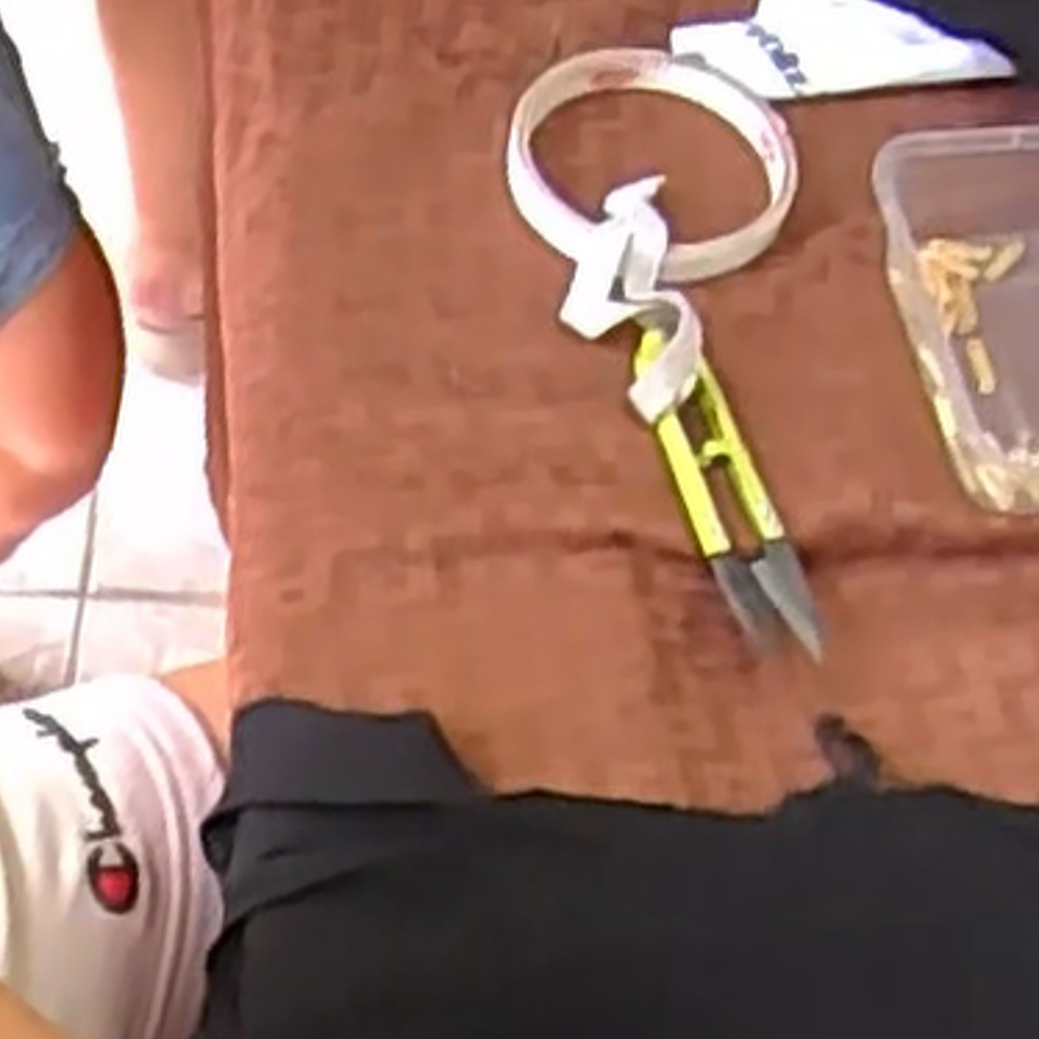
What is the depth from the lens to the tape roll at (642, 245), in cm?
54.9
